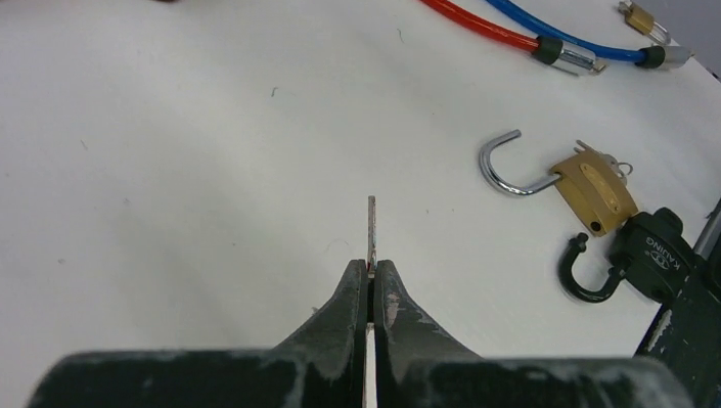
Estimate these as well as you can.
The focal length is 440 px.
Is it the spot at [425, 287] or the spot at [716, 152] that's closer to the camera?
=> spot at [425, 287]
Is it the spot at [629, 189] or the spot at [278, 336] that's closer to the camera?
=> spot at [278, 336]
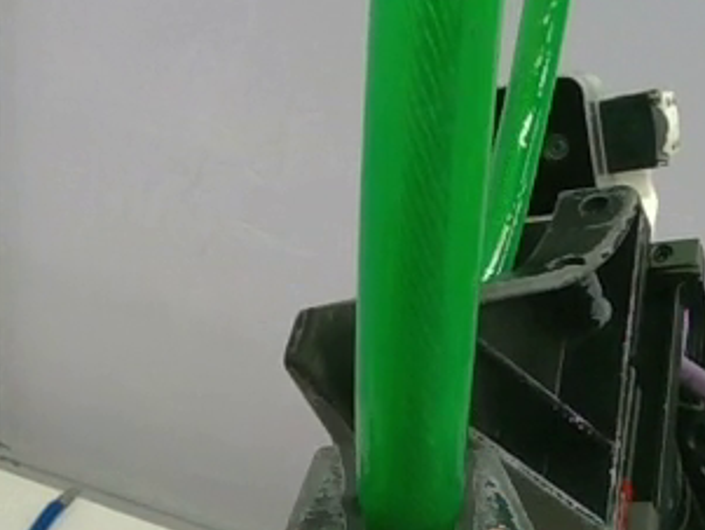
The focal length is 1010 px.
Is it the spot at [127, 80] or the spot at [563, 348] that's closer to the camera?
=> spot at [563, 348]
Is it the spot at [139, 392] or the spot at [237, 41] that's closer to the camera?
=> spot at [237, 41]
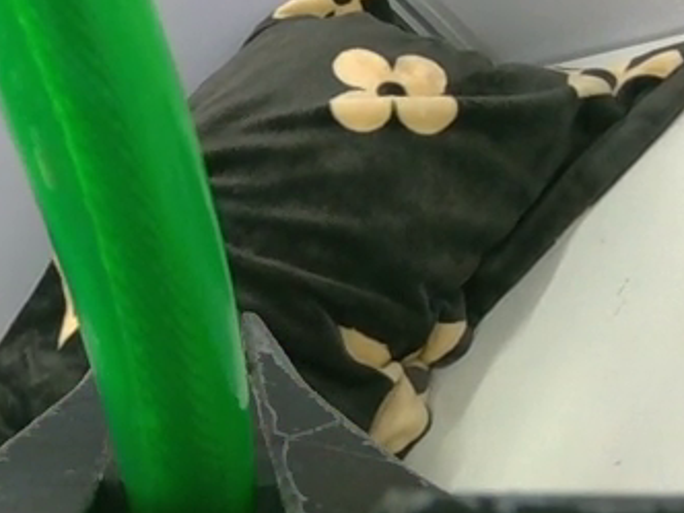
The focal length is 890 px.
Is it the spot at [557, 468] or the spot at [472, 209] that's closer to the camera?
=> spot at [557, 468]
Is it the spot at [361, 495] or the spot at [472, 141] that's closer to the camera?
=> spot at [361, 495]
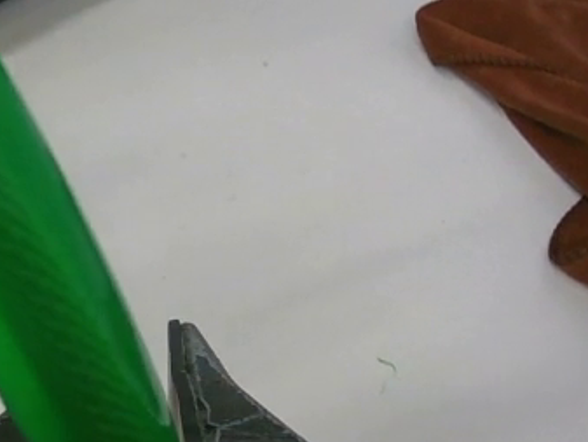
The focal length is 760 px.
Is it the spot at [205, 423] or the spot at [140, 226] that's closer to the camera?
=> spot at [205, 423]
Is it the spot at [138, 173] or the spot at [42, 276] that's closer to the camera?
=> spot at [42, 276]
